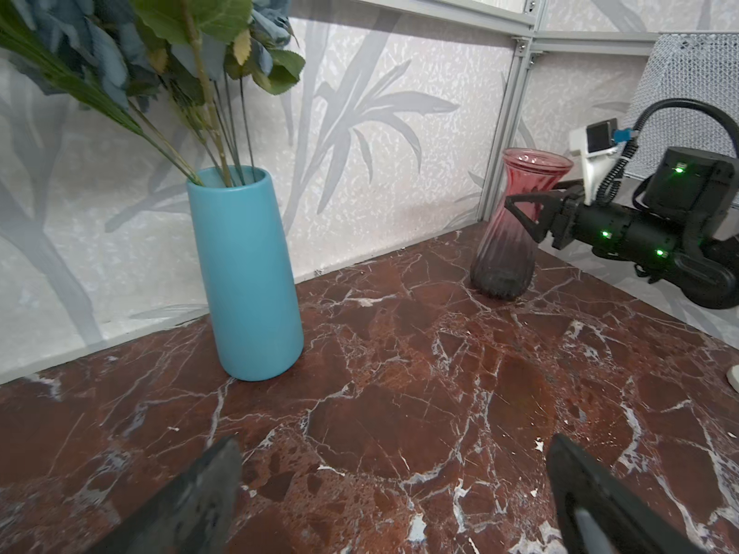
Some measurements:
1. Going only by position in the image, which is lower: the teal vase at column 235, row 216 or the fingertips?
the fingertips
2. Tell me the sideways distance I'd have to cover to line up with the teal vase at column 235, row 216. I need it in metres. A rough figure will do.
0.13 m to the left
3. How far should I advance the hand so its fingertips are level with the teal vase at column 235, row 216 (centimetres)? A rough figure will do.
20 cm
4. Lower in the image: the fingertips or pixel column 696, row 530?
pixel column 696, row 530
